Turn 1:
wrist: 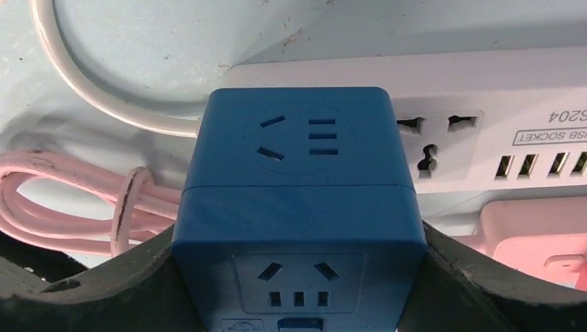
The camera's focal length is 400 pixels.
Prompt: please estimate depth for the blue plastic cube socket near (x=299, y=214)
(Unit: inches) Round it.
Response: 4 inches

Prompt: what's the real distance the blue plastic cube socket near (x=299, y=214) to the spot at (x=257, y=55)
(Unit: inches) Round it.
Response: 3 inches

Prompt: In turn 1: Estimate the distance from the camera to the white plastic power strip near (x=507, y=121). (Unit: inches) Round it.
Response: 5 inches

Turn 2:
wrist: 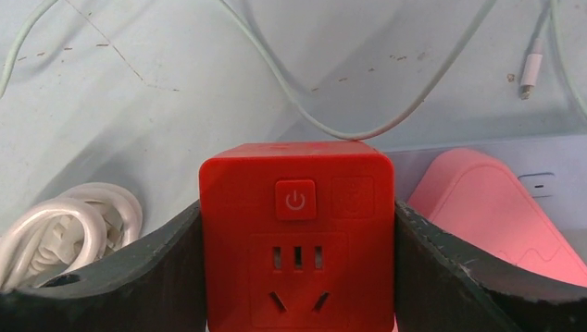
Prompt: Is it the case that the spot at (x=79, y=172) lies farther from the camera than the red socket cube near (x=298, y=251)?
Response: Yep

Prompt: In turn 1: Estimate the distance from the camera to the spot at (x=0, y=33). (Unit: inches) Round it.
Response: 6 inches

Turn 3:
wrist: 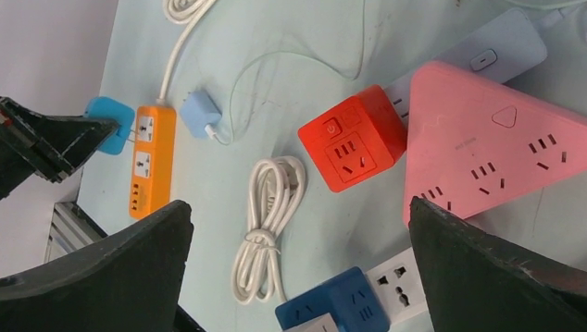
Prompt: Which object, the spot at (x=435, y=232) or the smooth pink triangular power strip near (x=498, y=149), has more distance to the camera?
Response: The smooth pink triangular power strip near (x=498, y=149)

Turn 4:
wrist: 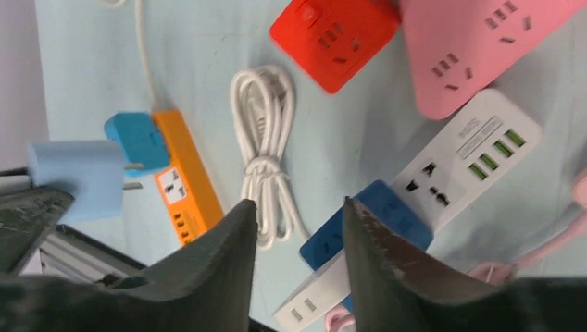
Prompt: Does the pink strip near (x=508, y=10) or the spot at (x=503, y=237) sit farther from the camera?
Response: The spot at (x=503, y=237)

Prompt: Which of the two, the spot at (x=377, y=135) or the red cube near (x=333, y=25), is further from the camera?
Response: The spot at (x=377, y=135)

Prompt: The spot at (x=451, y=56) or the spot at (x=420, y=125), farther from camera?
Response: The spot at (x=420, y=125)

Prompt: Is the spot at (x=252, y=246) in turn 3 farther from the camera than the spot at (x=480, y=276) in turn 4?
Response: Yep

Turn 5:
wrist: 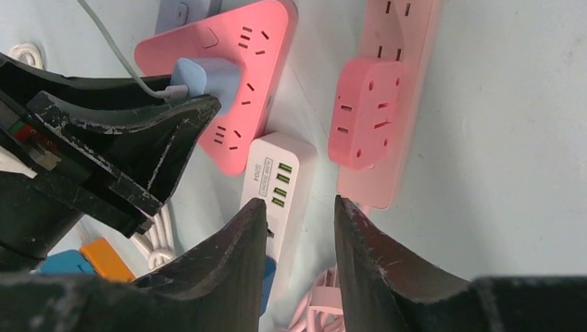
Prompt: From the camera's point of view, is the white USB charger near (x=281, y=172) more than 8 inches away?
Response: Yep

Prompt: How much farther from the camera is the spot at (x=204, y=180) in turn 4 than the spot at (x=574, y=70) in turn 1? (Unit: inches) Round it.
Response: 12 inches

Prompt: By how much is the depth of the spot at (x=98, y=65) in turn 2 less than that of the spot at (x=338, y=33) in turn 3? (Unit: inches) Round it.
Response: 7 inches

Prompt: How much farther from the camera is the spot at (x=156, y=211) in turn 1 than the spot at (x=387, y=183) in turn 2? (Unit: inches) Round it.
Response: 3 inches

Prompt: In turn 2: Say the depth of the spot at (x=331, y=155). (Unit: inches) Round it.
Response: 5 inches

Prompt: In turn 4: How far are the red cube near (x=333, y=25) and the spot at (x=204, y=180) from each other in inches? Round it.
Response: 10 inches

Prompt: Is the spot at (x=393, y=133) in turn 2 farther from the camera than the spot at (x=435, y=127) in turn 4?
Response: Nope

